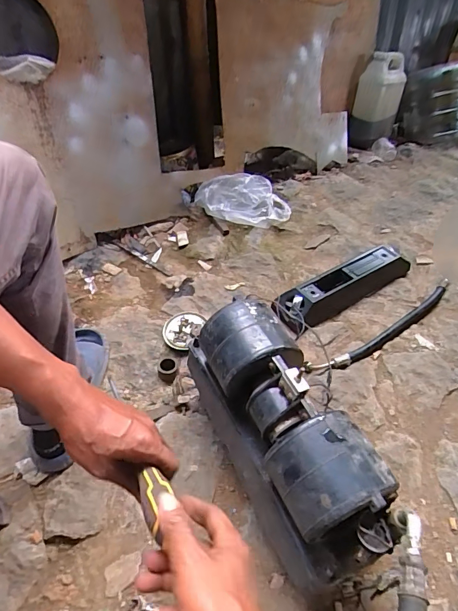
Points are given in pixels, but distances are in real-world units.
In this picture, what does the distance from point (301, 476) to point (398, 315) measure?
635 millimetres

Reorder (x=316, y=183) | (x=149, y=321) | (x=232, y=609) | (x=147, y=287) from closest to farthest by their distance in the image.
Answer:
(x=232, y=609), (x=149, y=321), (x=147, y=287), (x=316, y=183)

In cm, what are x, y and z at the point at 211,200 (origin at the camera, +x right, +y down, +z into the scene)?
(-5.3, -32.2, 123.3)

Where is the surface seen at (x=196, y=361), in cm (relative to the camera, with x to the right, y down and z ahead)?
(-5.5, 9.6, 69.0)

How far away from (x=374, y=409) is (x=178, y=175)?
845mm

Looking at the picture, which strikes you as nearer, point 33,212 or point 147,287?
point 33,212

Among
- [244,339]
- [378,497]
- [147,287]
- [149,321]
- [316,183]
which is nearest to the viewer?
[378,497]

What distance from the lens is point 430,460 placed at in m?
0.73

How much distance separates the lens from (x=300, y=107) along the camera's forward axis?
4.356 feet

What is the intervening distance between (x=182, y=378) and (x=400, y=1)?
66.09 inches

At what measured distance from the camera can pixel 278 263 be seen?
3.636 ft

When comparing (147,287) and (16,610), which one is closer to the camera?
(16,610)

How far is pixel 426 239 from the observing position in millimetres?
1174

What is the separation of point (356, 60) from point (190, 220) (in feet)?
2.80

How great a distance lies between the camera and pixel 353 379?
0.84 meters

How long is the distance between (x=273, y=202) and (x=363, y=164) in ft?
1.48

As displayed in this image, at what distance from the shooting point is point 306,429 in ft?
1.56

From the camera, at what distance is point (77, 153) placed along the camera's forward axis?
1.01m

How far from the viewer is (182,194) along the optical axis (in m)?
1.24

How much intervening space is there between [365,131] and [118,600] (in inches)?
64.57

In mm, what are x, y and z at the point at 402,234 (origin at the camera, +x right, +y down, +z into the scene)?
(507, -207, 1183)

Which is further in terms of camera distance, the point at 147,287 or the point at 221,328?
the point at 147,287

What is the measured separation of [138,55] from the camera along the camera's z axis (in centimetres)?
100.6
